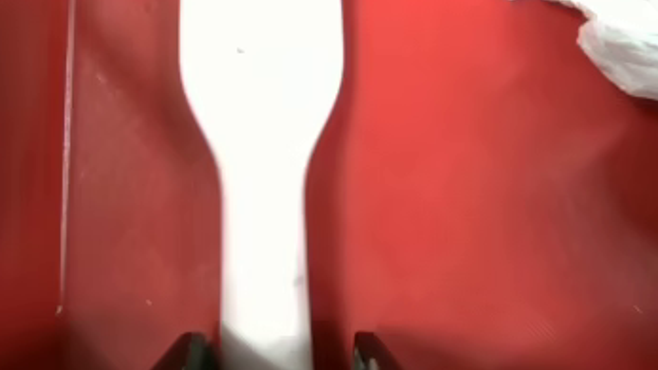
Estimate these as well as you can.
Give me the direct distance from the surface at 158,175 to the surface at 425,59.
Answer:
5 cm
Guess how far the surface at 194,80 is from the lens.
Answer:
9 cm
Check whether the distance from the camera to the surface at 91,190 is below 6 cm.
Answer:
no
